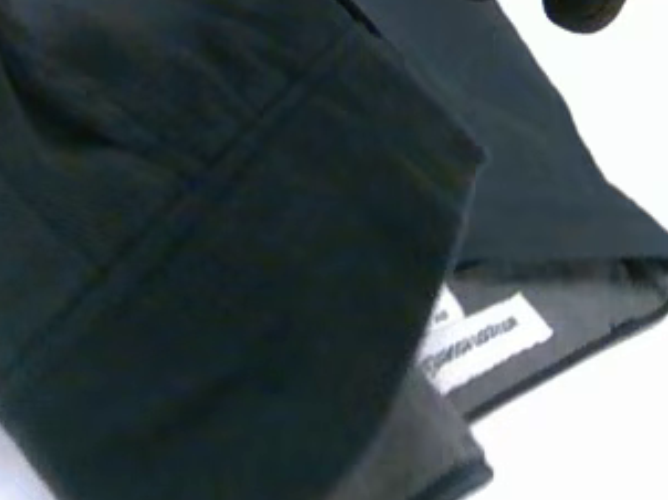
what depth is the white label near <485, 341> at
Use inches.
10.7 inches
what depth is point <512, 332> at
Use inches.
10.9 inches
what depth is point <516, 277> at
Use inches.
11.4 inches
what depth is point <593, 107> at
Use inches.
18.6 inches
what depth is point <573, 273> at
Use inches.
11.8 inches
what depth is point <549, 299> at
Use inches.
11.4 inches
